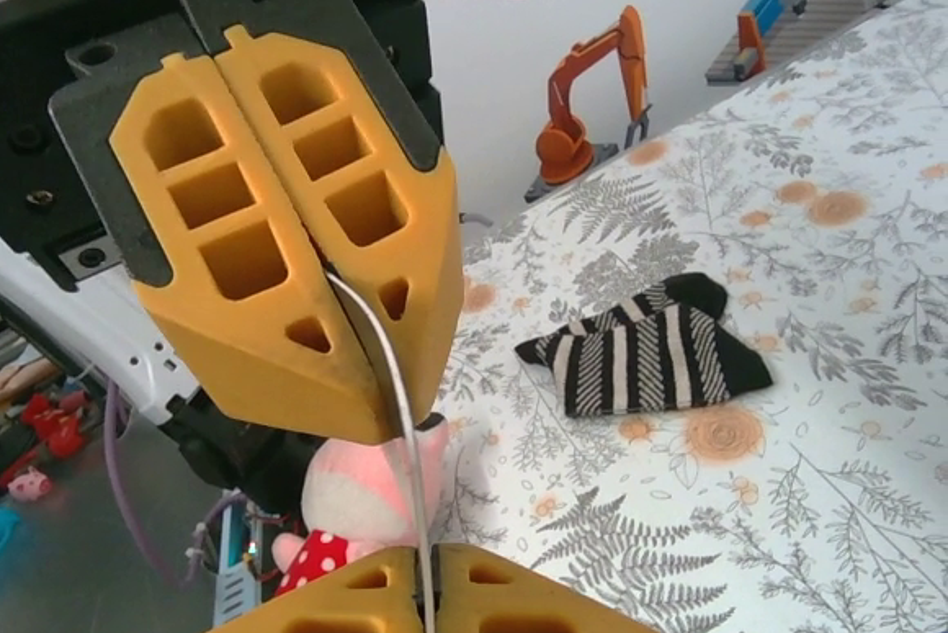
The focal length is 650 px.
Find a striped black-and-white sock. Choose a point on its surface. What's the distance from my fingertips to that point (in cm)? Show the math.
Where the fingertips would meet: at (430, 580), depth ≈ 9.4 cm
Striped black-and-white sock: at (646, 357), depth ≈ 46.3 cm
Forward = object depth − fingertip depth = 46.3 − 9.4 = 36.9 cm
Right of the fingertips ≈ 15.8 cm
Down from the fingertips ≈ -2.6 cm
Total distance = √(forward² + right² + down²) = √(36.9² + 15.8² + (-2.6)²) = 40.2 cm
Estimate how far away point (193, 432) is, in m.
0.444
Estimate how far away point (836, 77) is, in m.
0.605
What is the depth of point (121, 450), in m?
0.751
